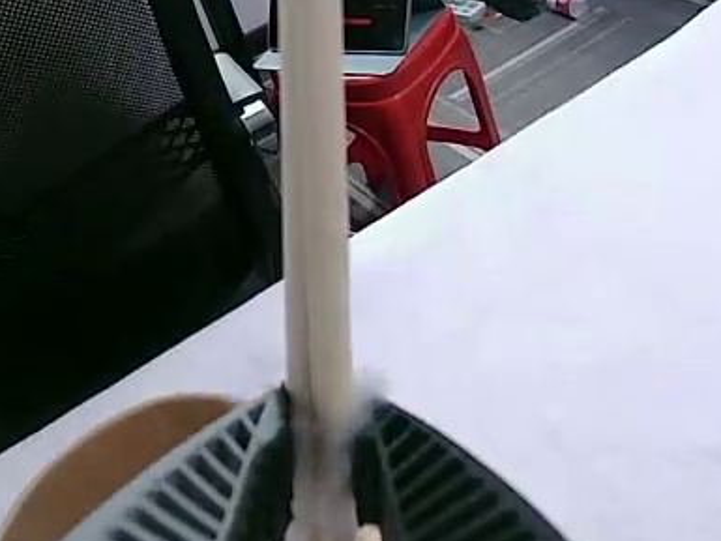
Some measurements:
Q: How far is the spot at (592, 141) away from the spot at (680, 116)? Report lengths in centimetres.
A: ~4.8 centimetres
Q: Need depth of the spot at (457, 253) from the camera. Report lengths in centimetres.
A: ~43.2 centimetres
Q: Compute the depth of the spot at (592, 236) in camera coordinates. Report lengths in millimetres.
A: ~421 millimetres
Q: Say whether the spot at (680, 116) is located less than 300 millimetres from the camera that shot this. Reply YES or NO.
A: NO
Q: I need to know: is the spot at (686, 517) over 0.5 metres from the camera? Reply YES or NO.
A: NO
